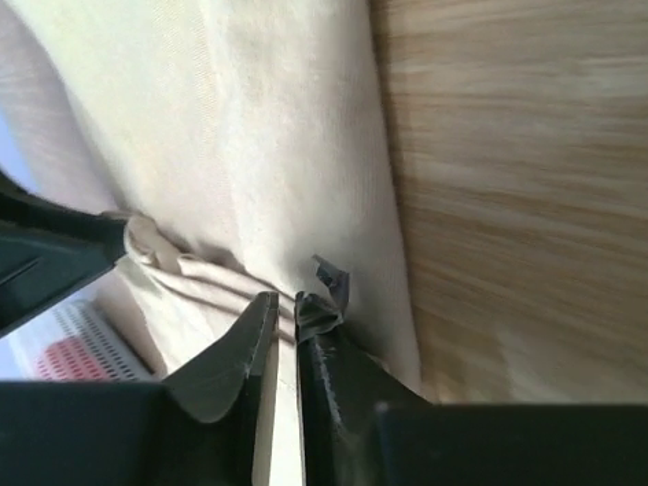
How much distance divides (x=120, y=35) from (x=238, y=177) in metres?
0.08

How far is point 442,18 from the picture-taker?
8.4cm

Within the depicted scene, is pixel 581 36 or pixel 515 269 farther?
pixel 515 269

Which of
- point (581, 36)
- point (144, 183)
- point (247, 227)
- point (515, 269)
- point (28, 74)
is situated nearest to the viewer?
point (581, 36)

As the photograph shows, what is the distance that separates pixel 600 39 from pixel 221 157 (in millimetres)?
117

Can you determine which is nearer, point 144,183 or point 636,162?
point 636,162

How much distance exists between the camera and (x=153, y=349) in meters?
0.48

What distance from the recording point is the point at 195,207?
0.20 metres

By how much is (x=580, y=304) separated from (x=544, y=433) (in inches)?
2.43

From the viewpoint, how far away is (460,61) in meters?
0.09

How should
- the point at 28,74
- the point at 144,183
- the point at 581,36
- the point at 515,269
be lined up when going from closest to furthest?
the point at 581,36, the point at 515,269, the point at 144,183, the point at 28,74

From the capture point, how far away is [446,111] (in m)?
0.09

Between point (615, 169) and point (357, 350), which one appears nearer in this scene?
point (615, 169)

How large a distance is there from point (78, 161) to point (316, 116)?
315 millimetres

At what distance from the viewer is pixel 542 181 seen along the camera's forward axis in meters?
0.08

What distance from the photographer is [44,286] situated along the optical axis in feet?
0.86

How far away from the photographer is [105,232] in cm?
26.8

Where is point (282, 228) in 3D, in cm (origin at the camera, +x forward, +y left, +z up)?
(14.3, 1.1, 0.4)

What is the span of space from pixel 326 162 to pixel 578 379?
64 mm

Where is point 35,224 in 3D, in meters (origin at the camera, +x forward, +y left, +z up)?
(0.287, 0.159, 0.010)

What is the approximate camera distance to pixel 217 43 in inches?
5.11

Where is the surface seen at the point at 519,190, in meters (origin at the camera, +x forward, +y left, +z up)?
(0.088, -0.031, 0.008)
